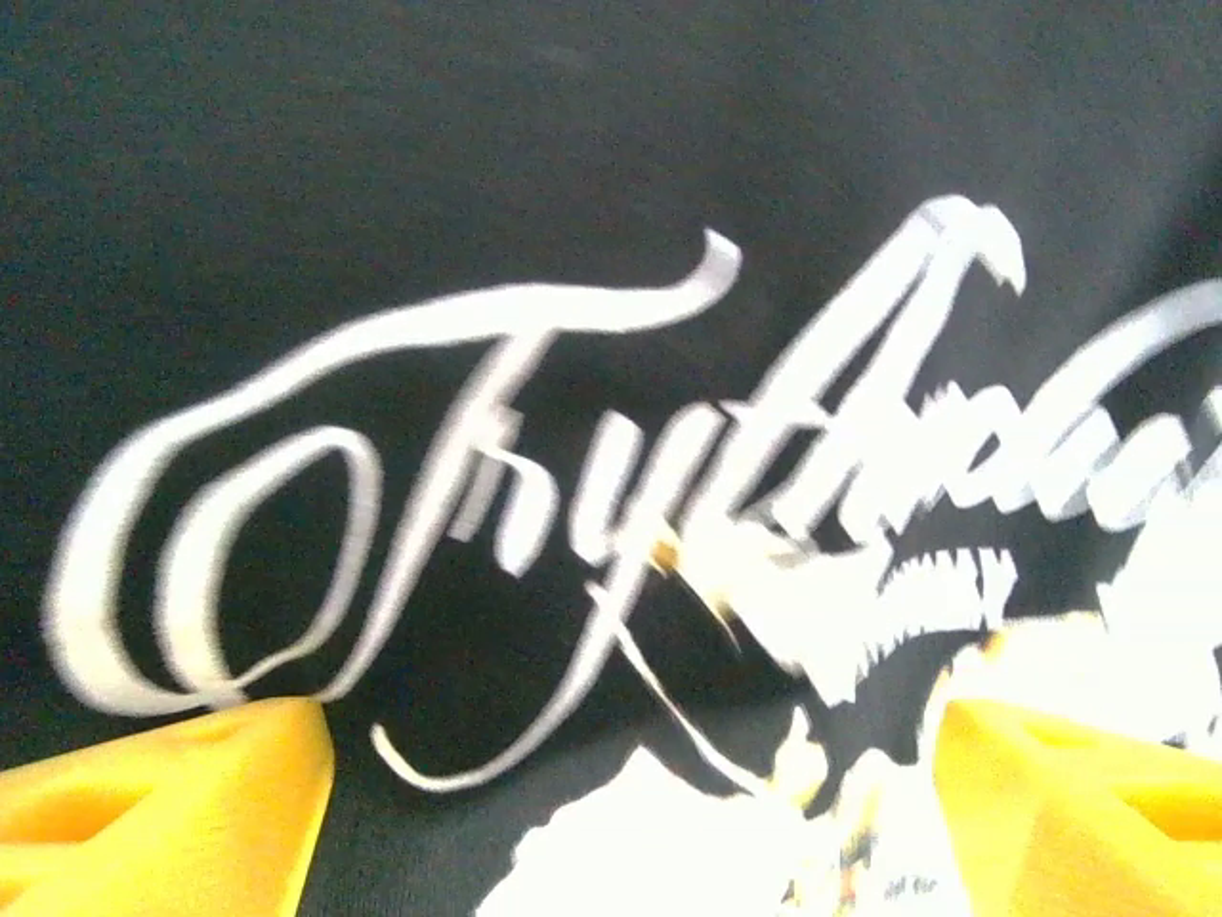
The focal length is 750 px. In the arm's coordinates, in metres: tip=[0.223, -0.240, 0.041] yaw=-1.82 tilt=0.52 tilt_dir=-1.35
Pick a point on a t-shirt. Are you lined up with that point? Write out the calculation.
T-shirt: pixel (451, 339)
Going straight down, the gripper lands at: (578, 682)
Error right in the image ≈ -0.015 m
Error up in the image ≈ 0.049 m
Image right, in the arm's axes = (cos(yaw), sin(yaw)) = (cos(-1.82), sin(-1.82)) = (-0.247, -0.969)
Image up, in the arm's axes = (-sin(yaw), cos(yaw)) = (0.969, -0.247)
Move = error right · image right + error up · image up = -0.015 · (-0.247, -0.969) + 0.049 · (0.969, -0.247) = (0.051, 0.002) m
New position = tip + move = (0.223, -0.240) + (0.051, 0.002) = (0.274, -0.238) m
Length of the move = √(0.051² + 0.002²) = 0.051 m
Lined up (within 0.02 m)? 0.051 ≥ 0.02, so no
